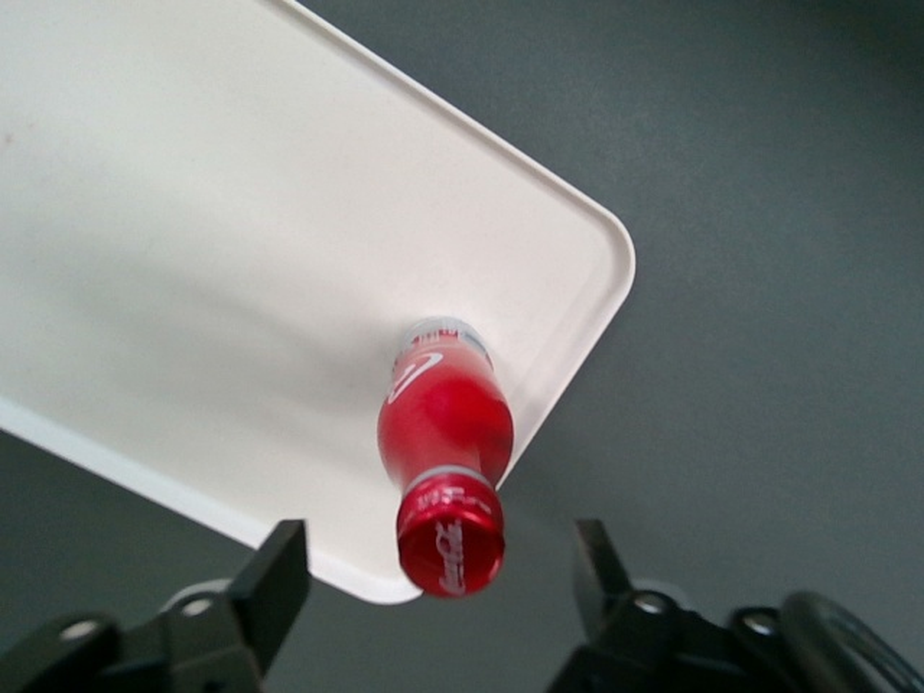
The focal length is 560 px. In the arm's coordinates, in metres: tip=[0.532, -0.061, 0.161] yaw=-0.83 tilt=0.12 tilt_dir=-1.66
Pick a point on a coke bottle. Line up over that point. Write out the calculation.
Coke bottle: pixel (443, 455)
Going straight down, the gripper lands at: (433, 538)
Error right in the picture: about 0.005 m
Error up in the picture: about 0.014 m
Picture right, in the arm's axes = (cos(yaw), sin(yaw)) = (cos(-0.83), sin(-0.83)) = (0.675, -0.738)
Picture up, in the arm's axes = (-sin(yaw), cos(yaw)) = (0.738, 0.675)
Move = error right * picture right + error up * picture up = 0.005 * (0.675, -0.738) + 0.014 * (0.738, 0.675) = (0.014, 0.006) m
Goal = tip + move = (0.532, -0.061) + (0.014, 0.006) = (0.546, -0.055) m
Distance to move = sqrt(0.014^2 + 0.006^2) = 0.015 m
Lined up to begin with (within 0.02 m)? 0.015 < 0.02, so yes
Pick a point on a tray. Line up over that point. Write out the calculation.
Tray: pixel (188, 260)
Going straight down, the gripper lands at: (433, 538)
Error right in the picture: about -0.121 m
Error up in the picture: about 0.070 m
Picture right, in the arm's axes = (cos(yaw), sin(yaw)) = (cos(-0.83), sin(-0.83)) = (0.675, -0.738)
Picture up, in the arm's axes = (-sin(yaw), cos(yaw)) = (0.738, 0.675)
Move = error right * picture right + error up * picture up = -0.121 * (0.675, -0.738) + 0.070 * (0.738, 0.675) = (-0.030, 0.137) m
Goal = tip + move = (0.532, -0.061) + (-0.030, 0.137) = (0.502, 0.076) m
Distance to move = sqrt((-0.030)^2 + 0.137^2) = 0.140 m
Lined up to begin with (within 0.02 m)? 0.140 >= 0.02, so no
